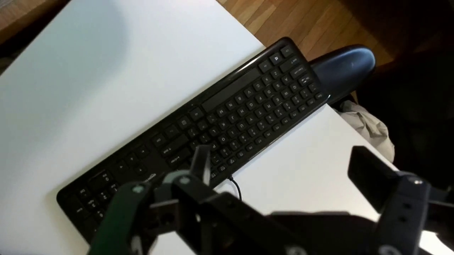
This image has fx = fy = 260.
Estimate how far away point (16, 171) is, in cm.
38.4
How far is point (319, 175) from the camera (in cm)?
48.0
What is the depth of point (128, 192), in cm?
10.4
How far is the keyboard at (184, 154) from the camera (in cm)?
41.3
